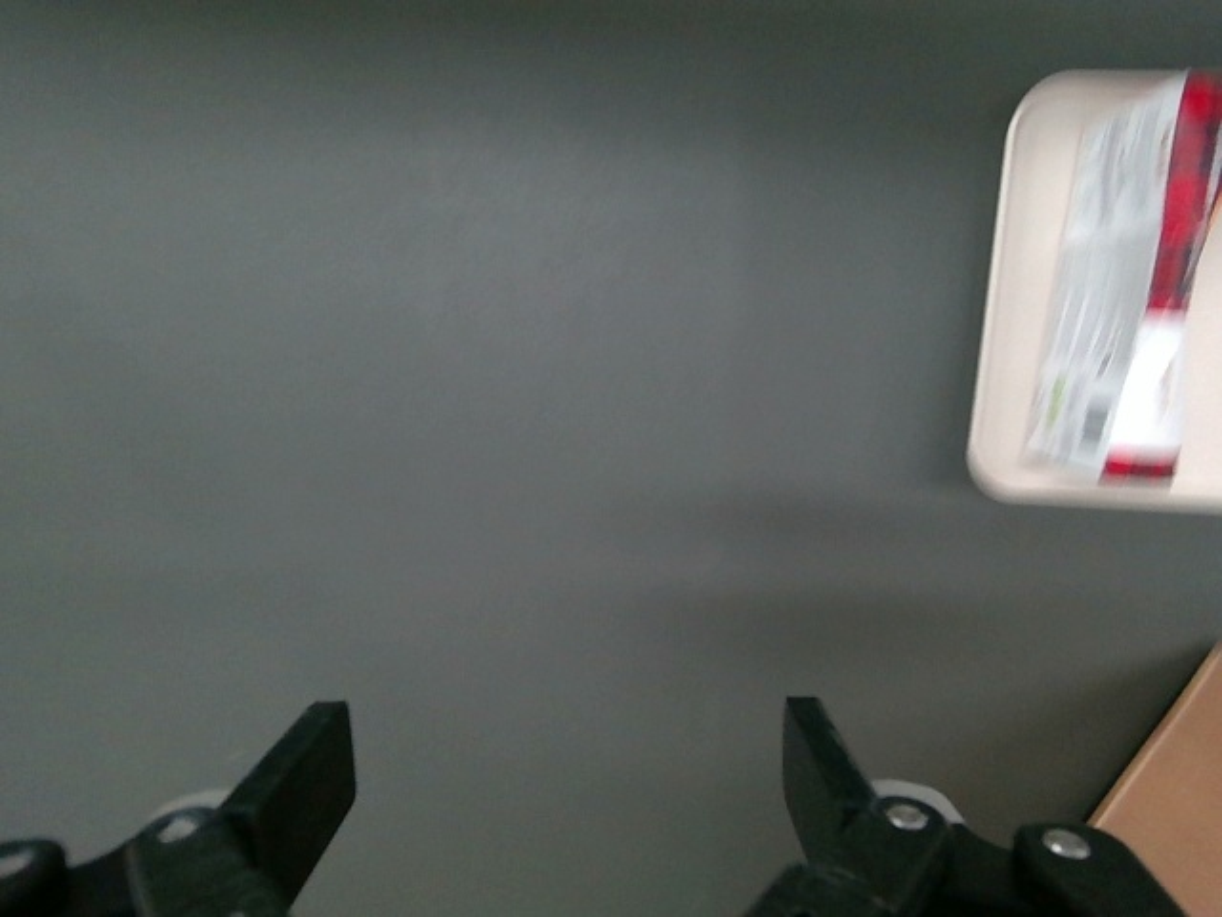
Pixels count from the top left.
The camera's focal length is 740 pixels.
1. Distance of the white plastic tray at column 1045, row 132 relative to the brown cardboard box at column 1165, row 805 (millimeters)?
454
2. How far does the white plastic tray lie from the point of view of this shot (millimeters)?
468
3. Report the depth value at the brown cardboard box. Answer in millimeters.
500
